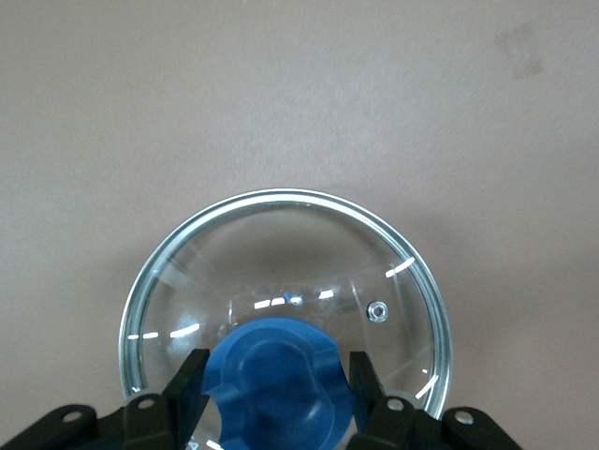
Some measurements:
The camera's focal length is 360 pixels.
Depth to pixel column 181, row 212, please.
Pixel column 181, row 212 sits about 215 mm away.
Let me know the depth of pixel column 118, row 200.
Estimated at 213 mm.
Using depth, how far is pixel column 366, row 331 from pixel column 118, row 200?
Around 163 mm, point to point.
